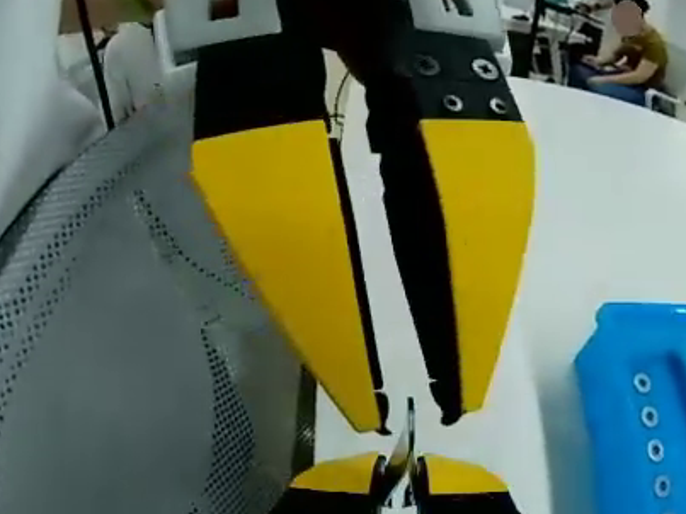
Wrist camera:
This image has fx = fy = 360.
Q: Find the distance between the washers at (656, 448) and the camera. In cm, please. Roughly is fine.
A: 13 cm
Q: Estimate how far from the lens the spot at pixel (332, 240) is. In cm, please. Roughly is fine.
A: 7 cm
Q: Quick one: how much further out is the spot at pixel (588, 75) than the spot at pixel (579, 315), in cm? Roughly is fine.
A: 125 cm
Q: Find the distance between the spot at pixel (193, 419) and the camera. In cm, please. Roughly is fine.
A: 16 cm
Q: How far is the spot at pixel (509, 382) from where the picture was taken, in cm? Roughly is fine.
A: 19 cm
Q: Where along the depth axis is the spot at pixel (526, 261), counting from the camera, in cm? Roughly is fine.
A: 26 cm
